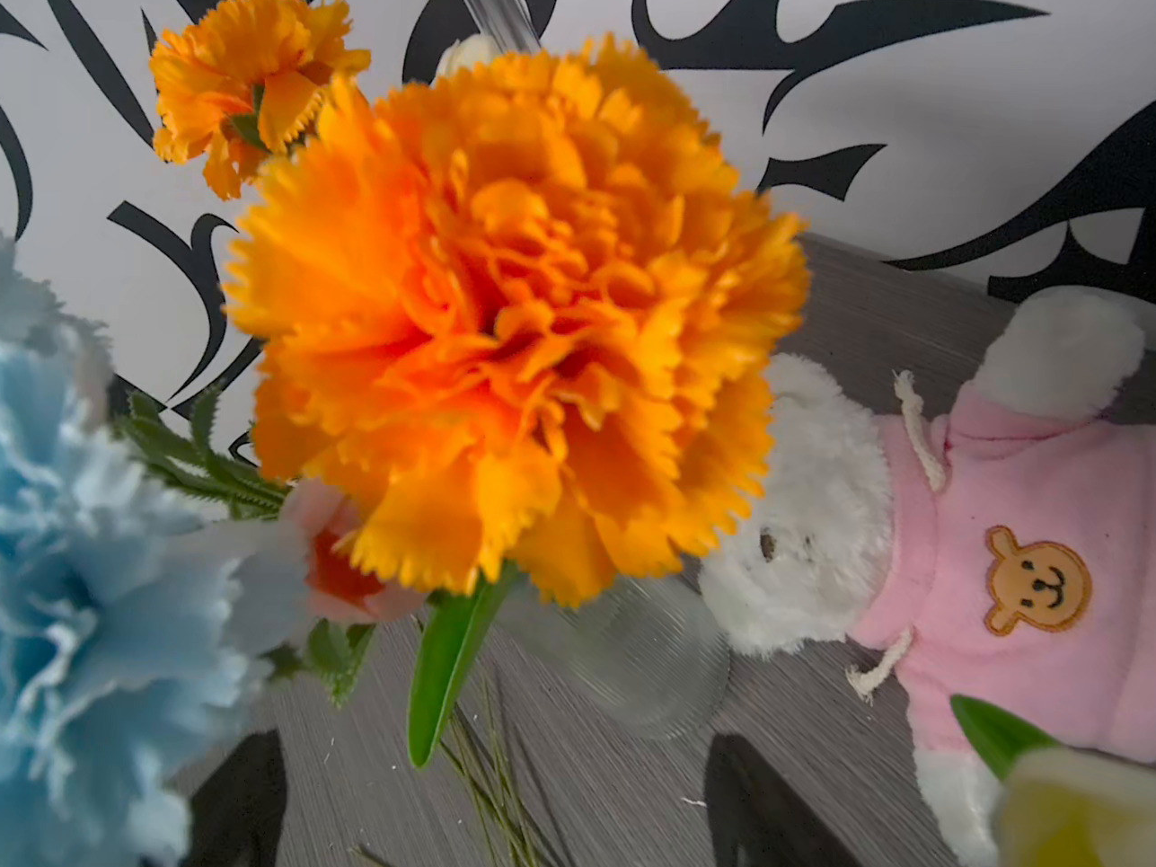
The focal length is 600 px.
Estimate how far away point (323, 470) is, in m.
0.075
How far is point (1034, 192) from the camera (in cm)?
32.8
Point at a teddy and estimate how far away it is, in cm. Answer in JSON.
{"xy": [1074, 568], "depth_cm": 22.2}
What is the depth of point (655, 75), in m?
0.084
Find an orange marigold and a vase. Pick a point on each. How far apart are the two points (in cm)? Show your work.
Orange marigold: at (517, 287), depth ≈ 6.8 cm
Vase: at (667, 666), depth ≈ 29.5 cm
Difference across the image ≈ 14.7 cm
Depth difference = 29.5 − 6.8 = 22.7 cm
Distance = √(difference across the image² + depth difference²) = √(14.7² + 22.7²) = 27.0 cm
